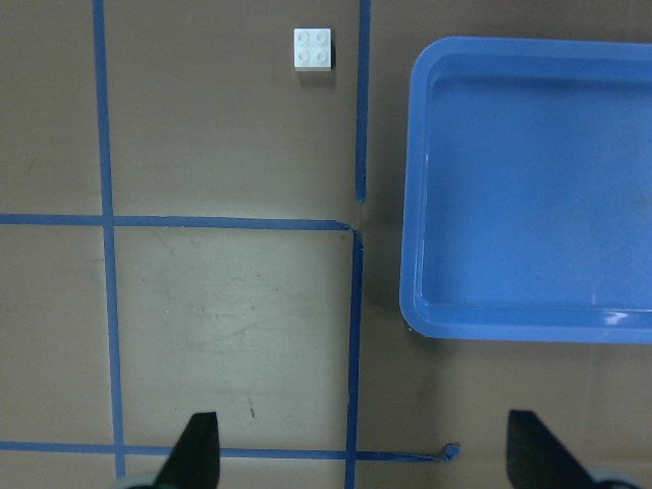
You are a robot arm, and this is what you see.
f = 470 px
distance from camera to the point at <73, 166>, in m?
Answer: It's roughly 0.446 m from the lens.
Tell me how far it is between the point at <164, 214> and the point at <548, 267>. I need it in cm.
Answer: They're about 37.5 cm apart.
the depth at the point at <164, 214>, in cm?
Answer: It's roughly 45.4 cm from the lens.
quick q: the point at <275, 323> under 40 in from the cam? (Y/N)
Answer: Y.
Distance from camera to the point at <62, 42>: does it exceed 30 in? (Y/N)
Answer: N.
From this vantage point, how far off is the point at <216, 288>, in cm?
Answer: About 46.5 cm from the camera.
